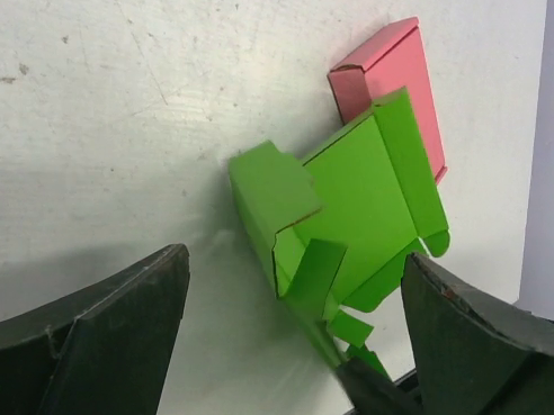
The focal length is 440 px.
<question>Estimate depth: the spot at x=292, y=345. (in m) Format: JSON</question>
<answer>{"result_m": 0.284}</answer>
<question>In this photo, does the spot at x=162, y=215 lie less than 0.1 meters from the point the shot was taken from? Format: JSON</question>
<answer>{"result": false}</answer>
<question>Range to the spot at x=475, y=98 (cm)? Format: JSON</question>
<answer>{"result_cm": 46.6}</answer>
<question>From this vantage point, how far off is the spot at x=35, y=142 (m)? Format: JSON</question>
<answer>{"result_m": 0.168}</answer>
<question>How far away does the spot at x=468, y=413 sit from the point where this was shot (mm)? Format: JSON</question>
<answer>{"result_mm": 83}</answer>
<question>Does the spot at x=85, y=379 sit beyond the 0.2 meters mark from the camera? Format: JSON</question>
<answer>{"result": false}</answer>
